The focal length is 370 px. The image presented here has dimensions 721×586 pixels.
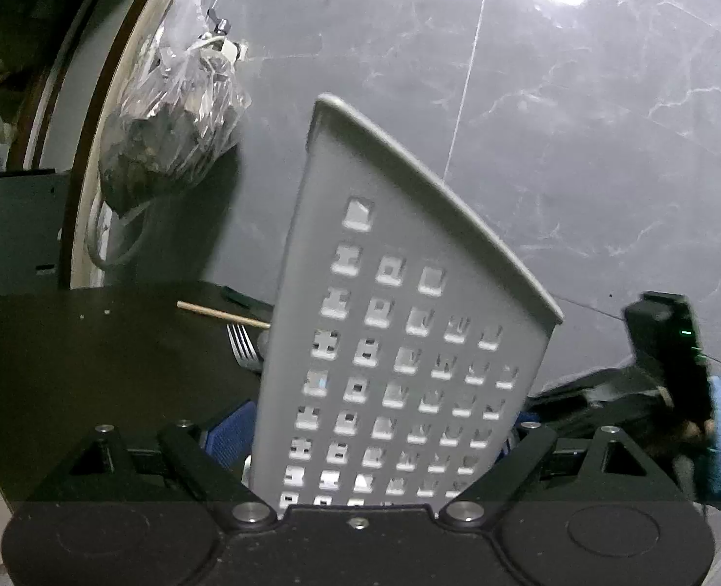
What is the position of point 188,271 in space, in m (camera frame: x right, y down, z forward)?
(-0.334, -0.045, 0.656)

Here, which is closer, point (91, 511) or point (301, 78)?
point (91, 511)

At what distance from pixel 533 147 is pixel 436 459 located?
473mm

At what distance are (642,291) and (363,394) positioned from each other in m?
0.491

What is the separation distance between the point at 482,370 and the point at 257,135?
2.037 feet

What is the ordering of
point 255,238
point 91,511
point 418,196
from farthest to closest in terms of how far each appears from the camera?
1. point 255,238
2. point 418,196
3. point 91,511

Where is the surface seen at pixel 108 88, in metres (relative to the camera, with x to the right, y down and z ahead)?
(-0.535, -0.450, 0.553)

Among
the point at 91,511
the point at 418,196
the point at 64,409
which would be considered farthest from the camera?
the point at 64,409

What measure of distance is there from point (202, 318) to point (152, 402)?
0.212 m

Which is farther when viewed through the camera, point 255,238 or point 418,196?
point 255,238

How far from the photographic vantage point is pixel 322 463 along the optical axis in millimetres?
94

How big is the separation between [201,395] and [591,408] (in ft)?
0.988

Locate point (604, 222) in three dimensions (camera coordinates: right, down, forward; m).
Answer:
(0.327, -0.101, 0.406)

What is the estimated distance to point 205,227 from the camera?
2.084ft

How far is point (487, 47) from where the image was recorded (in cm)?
43.8

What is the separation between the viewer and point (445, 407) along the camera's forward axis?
0.088 m

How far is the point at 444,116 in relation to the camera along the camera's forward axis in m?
0.473

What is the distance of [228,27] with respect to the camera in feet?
1.744

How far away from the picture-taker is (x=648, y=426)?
0.571 ft

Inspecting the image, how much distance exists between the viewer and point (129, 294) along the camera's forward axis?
43.6 centimetres

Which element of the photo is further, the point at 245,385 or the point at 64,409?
the point at 245,385

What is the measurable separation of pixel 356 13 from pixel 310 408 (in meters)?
0.666

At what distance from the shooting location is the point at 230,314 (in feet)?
1.575
